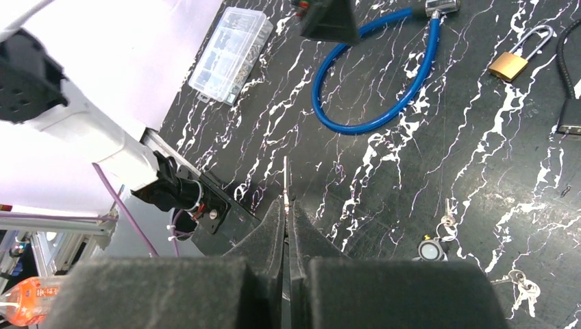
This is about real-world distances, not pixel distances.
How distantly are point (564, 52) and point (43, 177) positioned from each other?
3.222ft

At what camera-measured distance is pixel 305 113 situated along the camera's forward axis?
52.4 centimetres

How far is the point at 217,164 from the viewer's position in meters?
0.62

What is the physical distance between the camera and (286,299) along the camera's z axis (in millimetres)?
79

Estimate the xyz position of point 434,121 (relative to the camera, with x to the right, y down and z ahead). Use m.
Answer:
(0.192, -0.061, 0.395)

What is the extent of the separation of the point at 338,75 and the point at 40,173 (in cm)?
71.7

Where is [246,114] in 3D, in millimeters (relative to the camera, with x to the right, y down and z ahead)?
(-92, -110, 611)

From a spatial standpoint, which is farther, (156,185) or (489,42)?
(156,185)

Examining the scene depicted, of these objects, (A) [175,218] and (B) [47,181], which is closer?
(A) [175,218]

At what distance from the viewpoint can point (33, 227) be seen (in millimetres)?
683

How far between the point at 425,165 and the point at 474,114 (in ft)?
0.28

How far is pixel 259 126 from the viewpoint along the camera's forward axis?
0.58m

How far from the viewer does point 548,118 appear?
326mm

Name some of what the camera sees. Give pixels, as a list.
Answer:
- blue cable lock (356, 128)

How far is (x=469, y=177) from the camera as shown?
1.168 ft

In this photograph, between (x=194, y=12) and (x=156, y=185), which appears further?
(x=194, y=12)

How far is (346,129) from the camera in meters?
0.46

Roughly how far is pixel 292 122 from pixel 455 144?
0.27 metres
